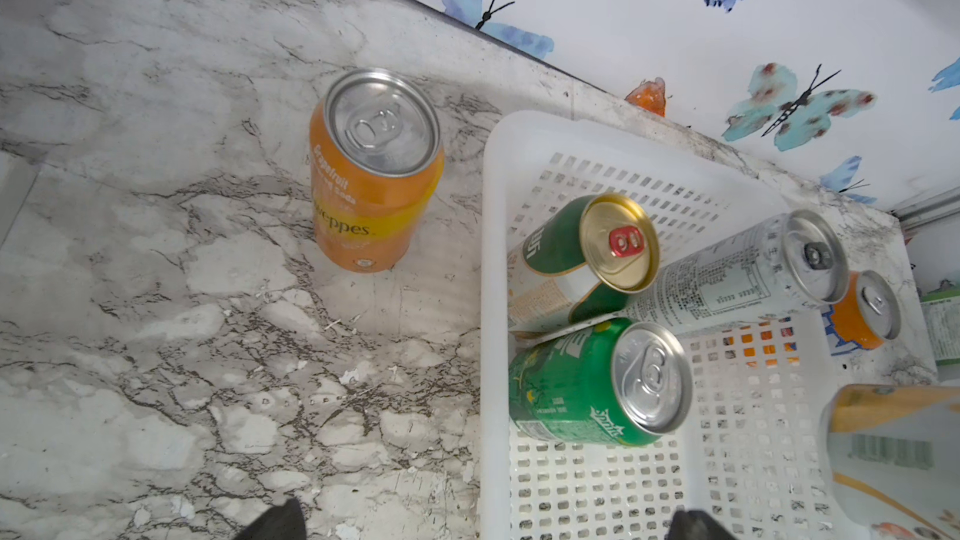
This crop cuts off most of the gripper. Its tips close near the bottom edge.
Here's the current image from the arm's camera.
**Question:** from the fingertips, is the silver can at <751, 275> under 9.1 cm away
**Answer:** Nope

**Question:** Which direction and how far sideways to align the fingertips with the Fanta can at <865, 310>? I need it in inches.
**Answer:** Roughly 11.4 in right.

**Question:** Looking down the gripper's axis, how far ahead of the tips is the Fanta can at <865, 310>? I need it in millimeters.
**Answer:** 202 mm ahead.

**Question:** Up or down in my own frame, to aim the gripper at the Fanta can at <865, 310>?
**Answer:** You'd move down.

